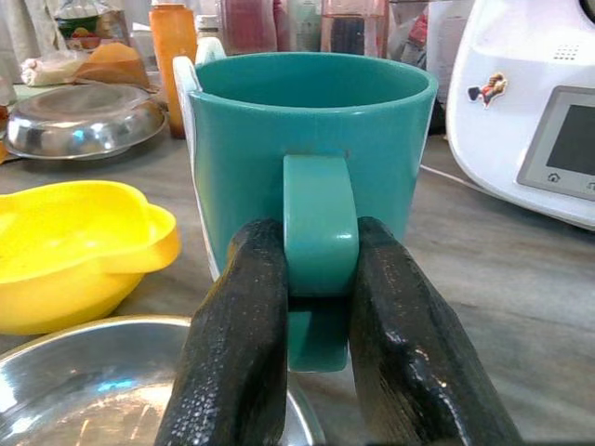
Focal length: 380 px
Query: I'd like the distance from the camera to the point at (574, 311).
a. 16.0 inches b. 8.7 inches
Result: b
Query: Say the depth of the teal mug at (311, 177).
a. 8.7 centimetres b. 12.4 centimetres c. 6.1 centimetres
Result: a
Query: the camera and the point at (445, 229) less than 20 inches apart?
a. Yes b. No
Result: a
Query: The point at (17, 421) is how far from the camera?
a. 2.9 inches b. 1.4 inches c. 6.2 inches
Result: c
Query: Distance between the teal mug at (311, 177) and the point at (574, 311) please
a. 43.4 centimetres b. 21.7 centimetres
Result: b
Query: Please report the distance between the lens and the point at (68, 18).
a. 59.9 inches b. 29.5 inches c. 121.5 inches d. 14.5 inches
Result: b
